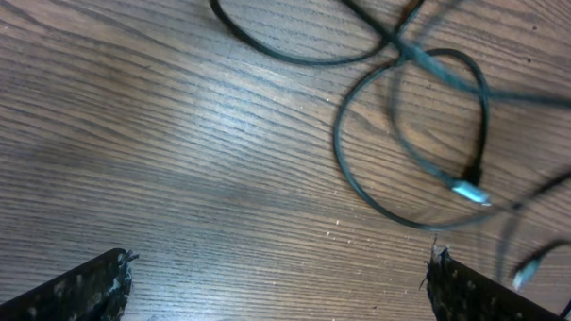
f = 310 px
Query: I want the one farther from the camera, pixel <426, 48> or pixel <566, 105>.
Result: pixel <566, 105>
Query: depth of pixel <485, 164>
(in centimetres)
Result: 26.5
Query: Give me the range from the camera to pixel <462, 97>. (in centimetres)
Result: 24.4
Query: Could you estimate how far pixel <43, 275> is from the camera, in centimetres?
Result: 16.5
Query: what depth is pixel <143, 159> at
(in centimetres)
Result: 17.2
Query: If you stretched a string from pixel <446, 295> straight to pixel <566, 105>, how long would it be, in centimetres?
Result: 31.3
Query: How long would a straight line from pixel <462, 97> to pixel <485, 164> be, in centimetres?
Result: 6.6
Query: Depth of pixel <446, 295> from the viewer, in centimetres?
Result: 8.5
